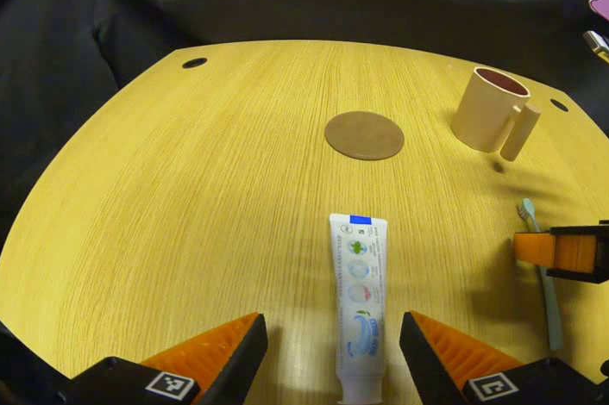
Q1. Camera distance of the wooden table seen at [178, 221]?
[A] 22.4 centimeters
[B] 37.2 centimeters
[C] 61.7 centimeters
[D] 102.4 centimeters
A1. A

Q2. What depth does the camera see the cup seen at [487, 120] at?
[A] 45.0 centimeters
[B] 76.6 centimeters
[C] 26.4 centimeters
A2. C

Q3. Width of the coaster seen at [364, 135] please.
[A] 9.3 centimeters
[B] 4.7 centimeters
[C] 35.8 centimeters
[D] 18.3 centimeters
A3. A

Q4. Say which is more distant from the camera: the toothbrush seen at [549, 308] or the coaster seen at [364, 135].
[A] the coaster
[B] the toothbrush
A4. A

